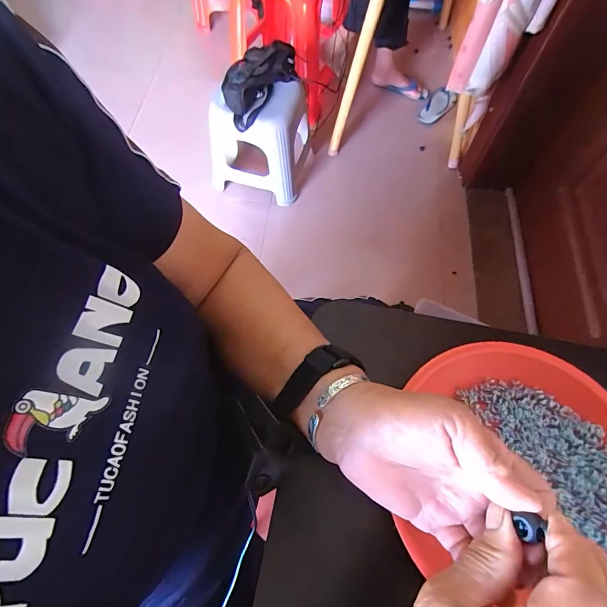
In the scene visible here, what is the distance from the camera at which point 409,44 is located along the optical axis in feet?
5.956

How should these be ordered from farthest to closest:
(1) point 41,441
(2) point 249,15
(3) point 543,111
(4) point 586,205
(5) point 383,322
(2) point 249,15
(3) point 543,111
(4) point 586,205
(5) point 383,322
(1) point 41,441

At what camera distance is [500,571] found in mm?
178

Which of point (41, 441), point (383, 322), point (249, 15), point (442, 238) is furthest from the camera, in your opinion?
point (249, 15)

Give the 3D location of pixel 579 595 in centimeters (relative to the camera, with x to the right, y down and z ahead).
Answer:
(10.7, 11.3, 14.6)

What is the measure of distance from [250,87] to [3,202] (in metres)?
1.150

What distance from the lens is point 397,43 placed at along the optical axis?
1.456 meters

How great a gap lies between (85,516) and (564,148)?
148.7cm

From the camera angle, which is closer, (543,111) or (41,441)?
(41,441)

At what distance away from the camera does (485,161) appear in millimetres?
1408

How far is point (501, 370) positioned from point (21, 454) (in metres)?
0.332

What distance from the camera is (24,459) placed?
0.619ft

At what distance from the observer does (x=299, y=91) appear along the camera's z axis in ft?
3.893

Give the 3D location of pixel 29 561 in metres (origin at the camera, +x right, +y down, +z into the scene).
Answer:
(-0.130, 0.123, 0.180)

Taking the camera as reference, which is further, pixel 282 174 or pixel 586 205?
pixel 282 174

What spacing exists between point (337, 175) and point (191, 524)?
144.8 centimetres

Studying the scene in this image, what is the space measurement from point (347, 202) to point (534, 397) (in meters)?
1.388

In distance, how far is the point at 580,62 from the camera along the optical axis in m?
1.001

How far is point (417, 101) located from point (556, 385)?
64.94 inches

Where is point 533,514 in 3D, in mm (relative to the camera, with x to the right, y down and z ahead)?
(115, 105, 188)

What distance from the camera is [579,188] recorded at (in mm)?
1015

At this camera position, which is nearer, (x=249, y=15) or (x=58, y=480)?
(x=58, y=480)

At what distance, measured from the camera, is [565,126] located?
1.156 m
